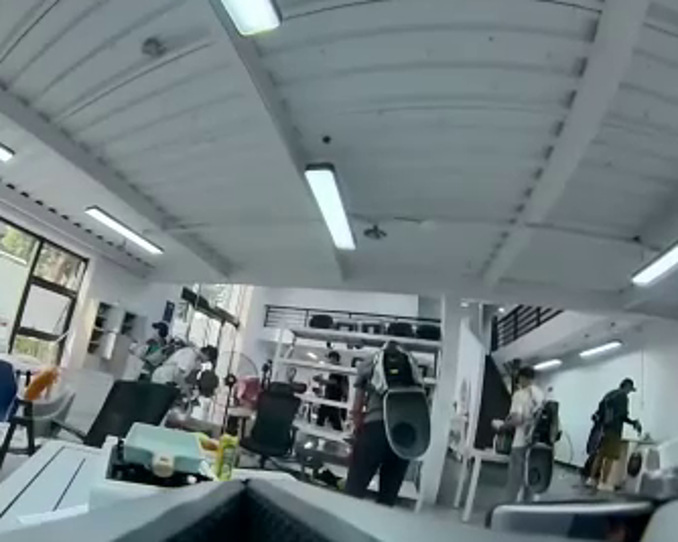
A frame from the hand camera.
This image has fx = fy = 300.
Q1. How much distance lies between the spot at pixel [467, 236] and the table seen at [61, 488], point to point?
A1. 3.57 meters

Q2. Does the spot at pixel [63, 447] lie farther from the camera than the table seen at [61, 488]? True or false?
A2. true

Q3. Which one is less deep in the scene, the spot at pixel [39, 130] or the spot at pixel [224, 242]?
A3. the spot at pixel [39, 130]

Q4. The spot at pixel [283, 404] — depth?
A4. 3.08 meters

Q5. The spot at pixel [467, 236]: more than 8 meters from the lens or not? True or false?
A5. false

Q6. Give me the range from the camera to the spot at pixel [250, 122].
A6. 2.13 meters

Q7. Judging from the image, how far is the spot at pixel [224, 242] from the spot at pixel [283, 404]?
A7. 2.28 meters

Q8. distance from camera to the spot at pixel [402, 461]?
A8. 2.00 meters

